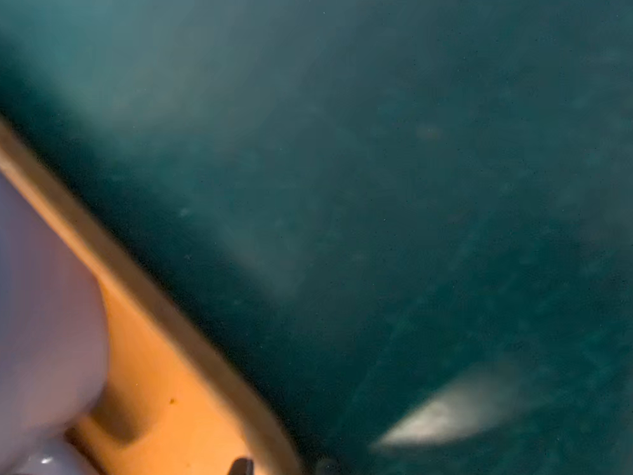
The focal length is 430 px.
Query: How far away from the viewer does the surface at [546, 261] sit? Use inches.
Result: Roughly 2.7 inches from the viewpoint.
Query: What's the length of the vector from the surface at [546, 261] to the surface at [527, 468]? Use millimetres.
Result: About 36 millimetres, straight-line.
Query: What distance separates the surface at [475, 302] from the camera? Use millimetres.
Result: Approximately 74 millimetres.
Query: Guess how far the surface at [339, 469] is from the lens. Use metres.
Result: About 0.087 metres.
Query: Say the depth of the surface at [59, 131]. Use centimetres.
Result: Around 10.2 centimetres.
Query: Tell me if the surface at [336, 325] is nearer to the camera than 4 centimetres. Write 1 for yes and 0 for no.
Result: 0
